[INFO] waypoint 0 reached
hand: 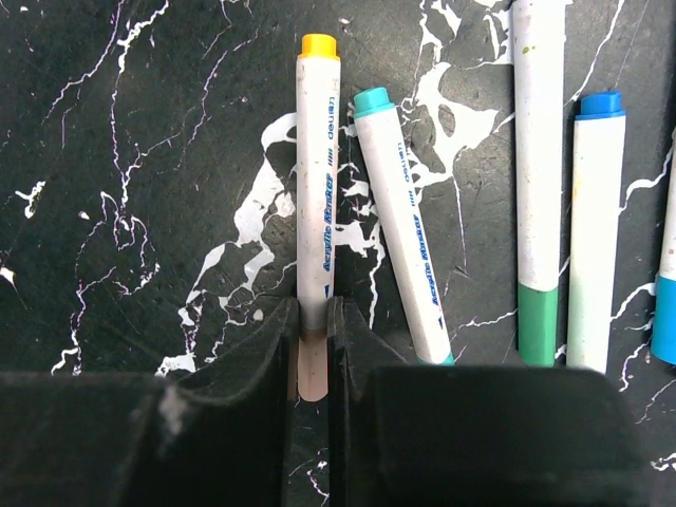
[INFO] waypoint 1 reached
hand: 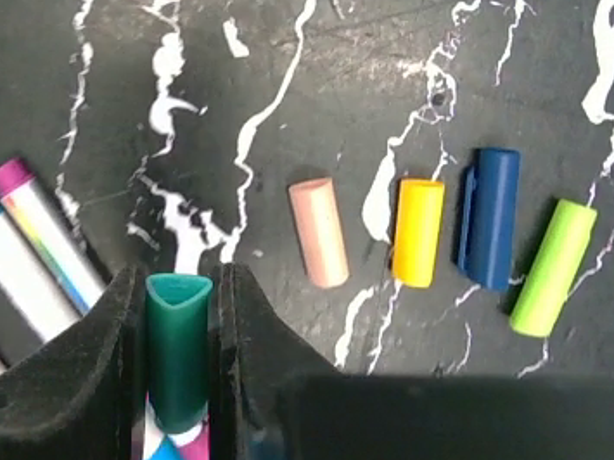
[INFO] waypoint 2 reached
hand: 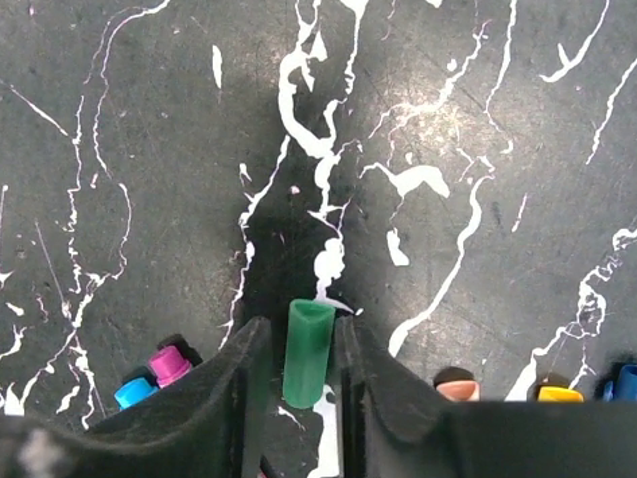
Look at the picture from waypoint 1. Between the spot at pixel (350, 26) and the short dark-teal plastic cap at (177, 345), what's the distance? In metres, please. 0.113
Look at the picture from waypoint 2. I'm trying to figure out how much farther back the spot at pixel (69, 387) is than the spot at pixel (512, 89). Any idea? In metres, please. 0.023
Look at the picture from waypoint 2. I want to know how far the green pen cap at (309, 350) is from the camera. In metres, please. 0.149
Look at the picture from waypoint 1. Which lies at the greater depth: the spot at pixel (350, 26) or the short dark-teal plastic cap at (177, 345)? spot at pixel (350, 26)
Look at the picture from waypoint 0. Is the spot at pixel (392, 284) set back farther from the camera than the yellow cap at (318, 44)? Yes.
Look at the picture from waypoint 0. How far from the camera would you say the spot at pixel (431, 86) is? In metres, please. 0.127
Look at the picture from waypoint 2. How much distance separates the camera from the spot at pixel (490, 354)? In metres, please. 0.159
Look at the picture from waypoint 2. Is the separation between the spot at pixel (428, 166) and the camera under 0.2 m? Yes.
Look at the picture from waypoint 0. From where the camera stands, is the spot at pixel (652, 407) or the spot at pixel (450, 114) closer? spot at pixel (450, 114)
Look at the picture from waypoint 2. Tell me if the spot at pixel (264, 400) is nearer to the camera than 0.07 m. No.
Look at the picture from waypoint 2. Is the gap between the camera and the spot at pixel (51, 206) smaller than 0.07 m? No.
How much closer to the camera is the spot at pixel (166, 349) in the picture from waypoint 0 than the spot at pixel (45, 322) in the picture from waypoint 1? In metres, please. 0.029
